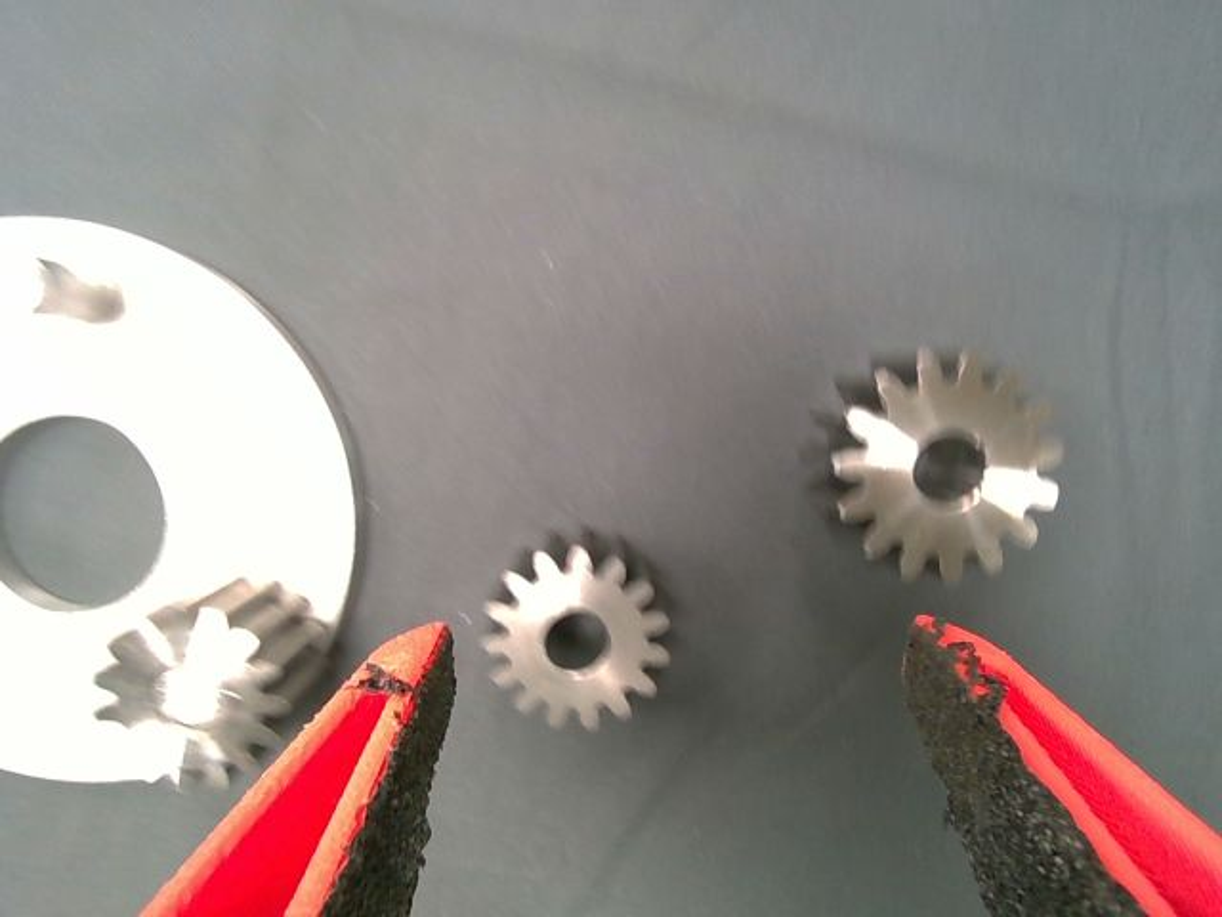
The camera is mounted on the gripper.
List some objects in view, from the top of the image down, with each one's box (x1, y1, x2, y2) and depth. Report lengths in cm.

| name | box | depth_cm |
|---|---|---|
| silver metal disc | [0, 218, 357, 781] | 17.0 |
| metal gear | [832, 350, 1062, 581] | 15.0 |
| metal gear | [485, 544, 670, 730] | 16.0 |
| metal gear | [95, 581, 328, 787] | 15.1 |

